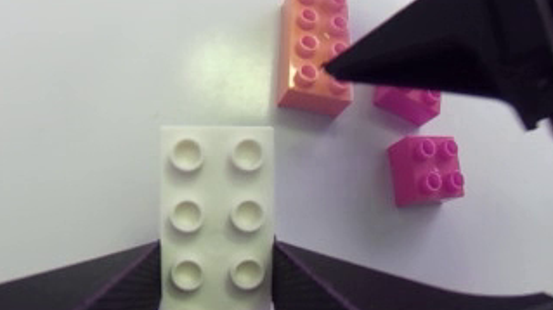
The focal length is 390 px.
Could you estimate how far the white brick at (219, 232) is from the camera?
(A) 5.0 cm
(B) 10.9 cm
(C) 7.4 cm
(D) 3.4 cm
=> B
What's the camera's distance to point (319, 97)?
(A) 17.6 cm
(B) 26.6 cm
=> A
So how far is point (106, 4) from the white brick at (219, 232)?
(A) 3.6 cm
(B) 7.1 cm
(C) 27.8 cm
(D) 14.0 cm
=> D
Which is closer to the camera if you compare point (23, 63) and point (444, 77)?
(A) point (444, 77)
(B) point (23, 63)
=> A
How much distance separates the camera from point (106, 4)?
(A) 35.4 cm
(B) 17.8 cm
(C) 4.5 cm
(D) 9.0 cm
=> B
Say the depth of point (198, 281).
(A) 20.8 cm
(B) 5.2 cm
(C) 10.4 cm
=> C
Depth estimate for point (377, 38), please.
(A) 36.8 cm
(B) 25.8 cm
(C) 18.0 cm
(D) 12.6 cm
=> D
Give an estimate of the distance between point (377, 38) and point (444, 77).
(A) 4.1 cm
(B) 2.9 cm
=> B
